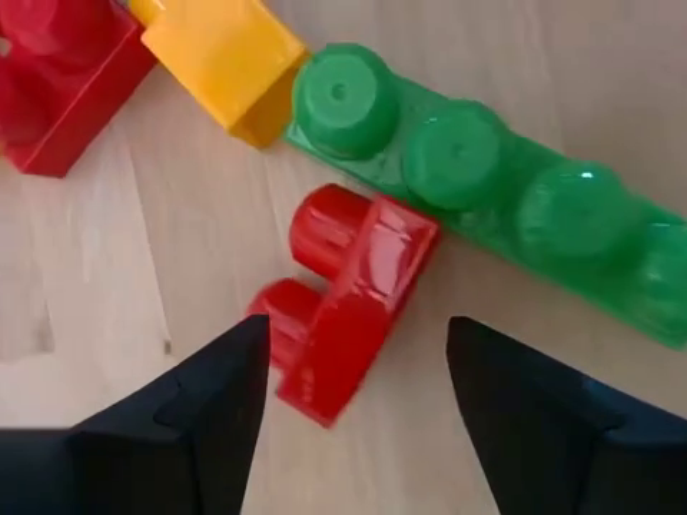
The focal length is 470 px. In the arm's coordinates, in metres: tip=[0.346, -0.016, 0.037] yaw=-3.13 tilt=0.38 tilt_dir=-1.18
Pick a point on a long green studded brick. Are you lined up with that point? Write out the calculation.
Long green studded brick: pixel (538, 205)
Spot straight below the gripper: (363, 336)
Error right in the image ~ 0.041 m
Error up in the image ~ 0.033 m
Image right, in the arm's axes = (cos(yaw), sin(yaw)) = (cos(-3.13), sin(-3.13)) = (-1.000, -0.012)
Image up, in the arm's axes = (-sin(yaw), cos(yaw)) = (0.012, -1.000)
Move = error right * image right + error up * image up = 0.041 * (-1.000, -0.012) + 0.033 * (0.012, -1.000) = (-0.041, -0.033) m
Goal = tip + move = (0.346, -0.016) + (-0.041, -0.033) = (0.305, -0.049) m
Distance to move = sqrt((-0.041)**2 + (-0.033)**2) = 0.053 m
Lined up (within 0.02 m)? 0.053 >= 0.02, so no
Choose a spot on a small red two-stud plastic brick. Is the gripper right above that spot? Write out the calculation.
Small red two-stud plastic brick: pixel (364, 242)
Spot straight below the gripper: (363, 336)
Error right in the image ~ 0.000 m
Error up in the image ~ 0.024 m
Image right, in the arm's axes = (cos(yaw), sin(yaw)) = (cos(-3.13), sin(-3.13)) = (-1.000, -0.012)
Image up, in the arm's axes = (-sin(yaw), cos(yaw)) = (0.012, -1.000)
Move = error right * image right + error up * image up = 0.000 * (-1.000, -0.012) + 0.024 * (0.012, -1.000) = (0.000, -0.024) m
Goal = tip + move = (0.346, -0.016) + (0.000, -0.024) = (0.346, -0.040) m
Distance to move = sqrt(0.000**2 + (-0.024)**2) = 0.024 m
Lined up (within 0.02 m)? 0.024 >= 0.02, so no
